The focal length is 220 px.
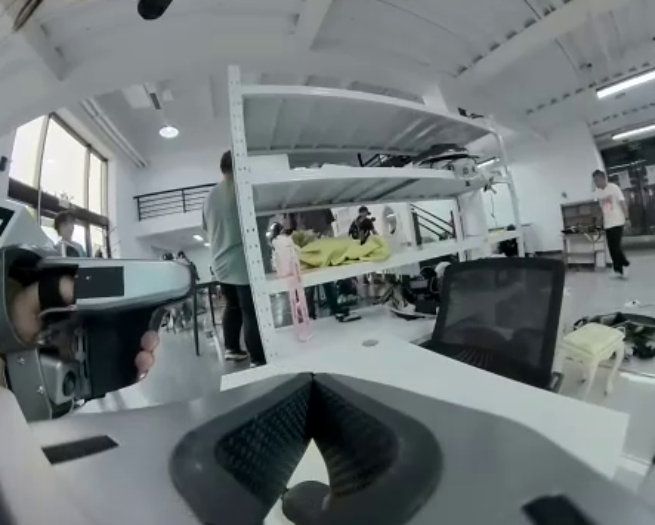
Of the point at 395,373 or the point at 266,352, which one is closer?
the point at 395,373

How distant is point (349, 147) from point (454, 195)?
1.146m

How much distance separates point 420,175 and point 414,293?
77.3cm

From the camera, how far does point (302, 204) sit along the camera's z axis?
1.461m

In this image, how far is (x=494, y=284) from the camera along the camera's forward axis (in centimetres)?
72.4

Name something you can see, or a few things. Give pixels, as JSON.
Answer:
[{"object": "white shelf rack", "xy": [321, 190]}]

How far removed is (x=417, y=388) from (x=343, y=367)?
232 mm

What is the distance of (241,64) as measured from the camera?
131.2 centimetres

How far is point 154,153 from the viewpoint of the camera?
546.5 cm

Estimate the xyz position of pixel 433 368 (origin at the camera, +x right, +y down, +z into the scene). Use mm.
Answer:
(283, 278, 528)

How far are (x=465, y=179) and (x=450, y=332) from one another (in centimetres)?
88.0

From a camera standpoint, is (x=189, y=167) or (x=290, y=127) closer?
(x=290, y=127)

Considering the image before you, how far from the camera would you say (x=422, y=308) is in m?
1.175

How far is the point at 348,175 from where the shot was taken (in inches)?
36.79

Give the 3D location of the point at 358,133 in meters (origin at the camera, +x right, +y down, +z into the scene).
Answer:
(0.219, -0.870, 1.389)

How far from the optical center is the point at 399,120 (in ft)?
4.100

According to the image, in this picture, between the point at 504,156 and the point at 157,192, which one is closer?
the point at 504,156

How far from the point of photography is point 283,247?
871 mm
